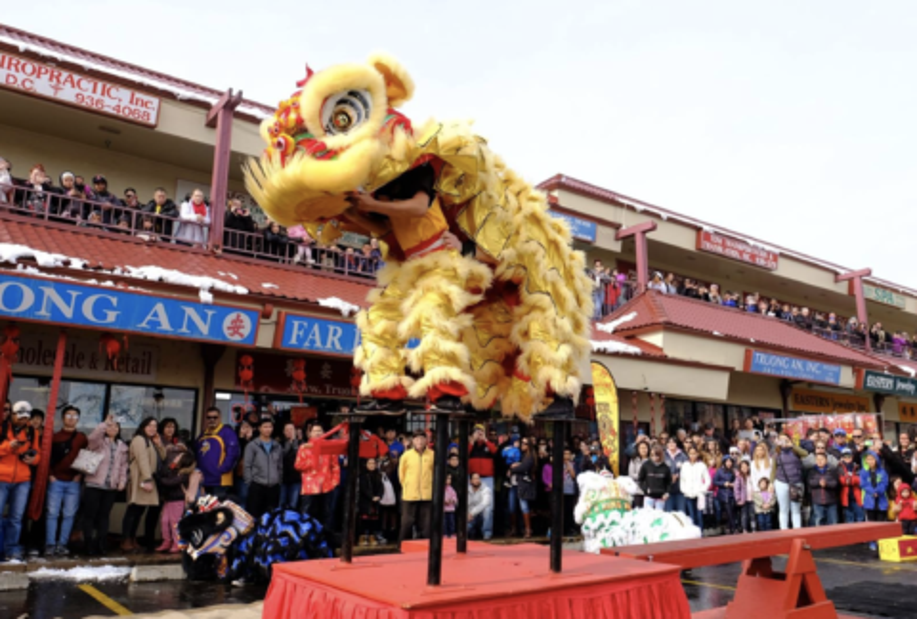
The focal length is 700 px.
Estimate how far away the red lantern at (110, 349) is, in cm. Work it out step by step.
Edges: (110, 333), (110, 361)
Actual size ≈ 30.4 cm
Apparent size = 361 − 333 = 28 px
Depth = focal length × actual size / apparent size = 700 × 30.4 / 28 = 760.0 cm
